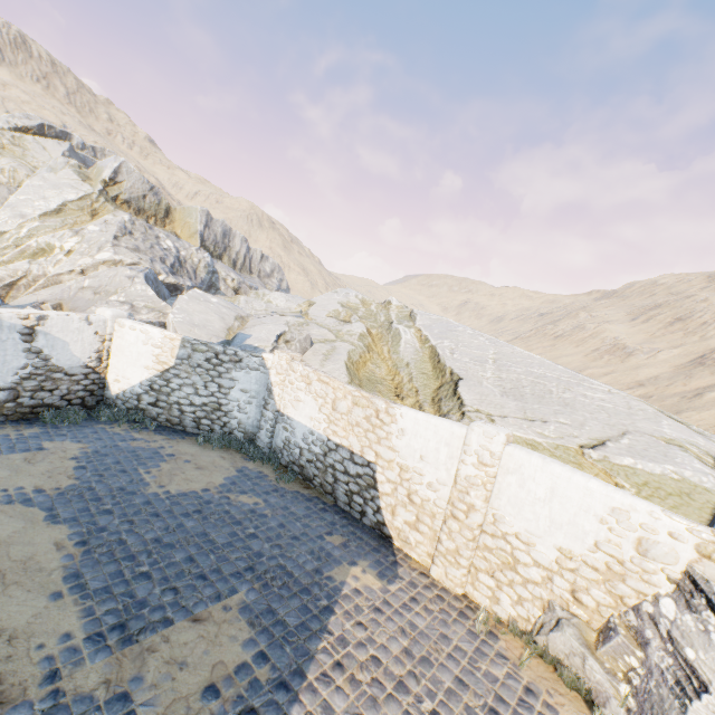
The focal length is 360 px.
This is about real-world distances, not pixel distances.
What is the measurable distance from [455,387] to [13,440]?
11.8 metres

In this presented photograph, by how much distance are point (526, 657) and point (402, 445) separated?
13.1 ft

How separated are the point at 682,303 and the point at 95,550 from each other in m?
95.7

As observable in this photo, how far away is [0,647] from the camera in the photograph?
4.22 m

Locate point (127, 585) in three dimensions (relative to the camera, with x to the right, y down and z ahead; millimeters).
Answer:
(-3477, 3460, 5414)

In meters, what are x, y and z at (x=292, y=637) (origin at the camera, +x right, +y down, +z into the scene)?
(-0.95, 4.06, 5.19)

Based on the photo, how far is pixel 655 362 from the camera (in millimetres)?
50562

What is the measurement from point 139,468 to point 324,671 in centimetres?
640

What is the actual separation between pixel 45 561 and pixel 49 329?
690 centimetres

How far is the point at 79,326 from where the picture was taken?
34.3ft

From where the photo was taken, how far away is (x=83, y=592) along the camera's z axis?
16.9 ft

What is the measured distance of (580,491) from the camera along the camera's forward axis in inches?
229

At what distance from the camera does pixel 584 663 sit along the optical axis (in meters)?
5.36

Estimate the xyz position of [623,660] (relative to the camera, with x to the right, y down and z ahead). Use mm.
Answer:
(3814, 4342, 5117)

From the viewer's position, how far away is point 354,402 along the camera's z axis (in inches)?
354

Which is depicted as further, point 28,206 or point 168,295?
point 28,206

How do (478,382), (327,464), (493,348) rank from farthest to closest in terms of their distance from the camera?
(493,348)
(478,382)
(327,464)

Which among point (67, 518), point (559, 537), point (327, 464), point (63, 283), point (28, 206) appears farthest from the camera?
point (28, 206)

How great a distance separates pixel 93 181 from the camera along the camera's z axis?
26844mm

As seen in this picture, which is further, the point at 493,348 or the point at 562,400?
the point at 493,348

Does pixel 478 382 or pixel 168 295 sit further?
pixel 168 295

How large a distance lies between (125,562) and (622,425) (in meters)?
11.1

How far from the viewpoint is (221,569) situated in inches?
242
